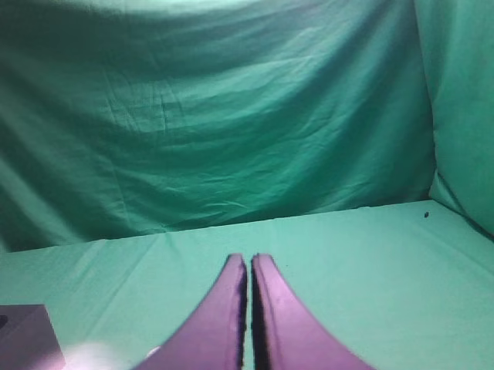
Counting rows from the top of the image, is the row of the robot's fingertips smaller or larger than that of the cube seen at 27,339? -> smaller
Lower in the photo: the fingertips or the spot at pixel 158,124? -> the fingertips
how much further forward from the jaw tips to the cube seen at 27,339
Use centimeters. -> roughly 18.4 centimeters
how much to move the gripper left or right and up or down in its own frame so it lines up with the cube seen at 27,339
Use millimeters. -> 216 millimeters left; 239 millimeters down
